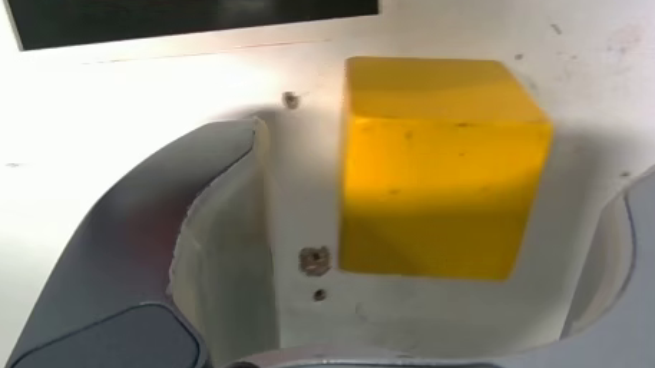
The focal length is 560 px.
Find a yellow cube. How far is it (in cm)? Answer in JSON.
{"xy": [443, 169], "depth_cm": 11.5}
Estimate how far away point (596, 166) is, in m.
0.154
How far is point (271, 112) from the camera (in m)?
0.156
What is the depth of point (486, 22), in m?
0.138
